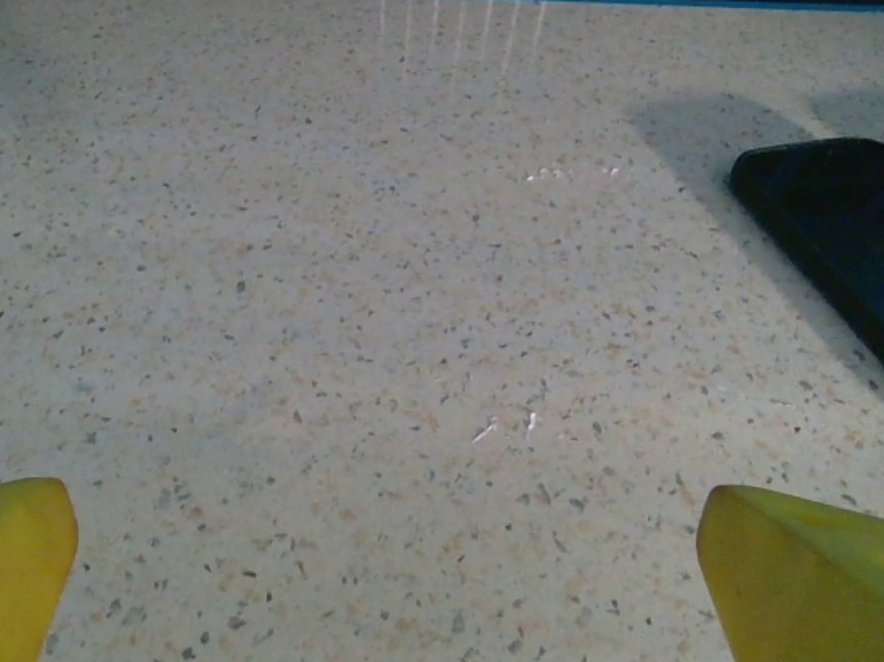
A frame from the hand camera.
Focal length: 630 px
Q: How far ahead along the tool axis is the black slab at (830, 219) from the TCP in millimetres?
A: 162
Q: Compared with the jaws, is the black slab at (830, 219) on the left or the right?
A: right
